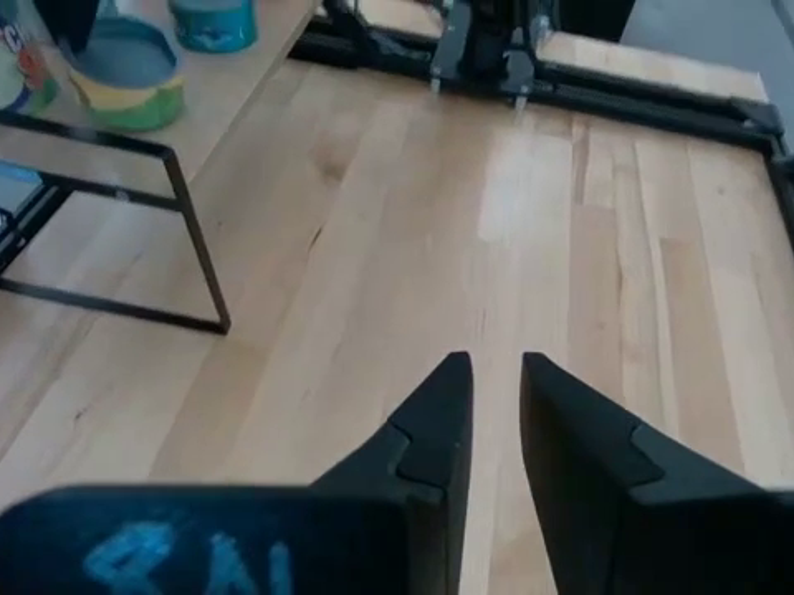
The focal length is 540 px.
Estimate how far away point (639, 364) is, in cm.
45.8
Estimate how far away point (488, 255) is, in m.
0.512
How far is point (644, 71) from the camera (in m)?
0.740
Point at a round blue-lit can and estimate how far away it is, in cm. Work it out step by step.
Position in the image: (225, 38)
Edges: (176, 26), (255, 26)
Apparent span = 255 - 176 = 79 px
Physical span ~ 5.6 cm
Distance = focal length * physical span / apparent span = 540 * 5.6 / 79 = 38.3 cm
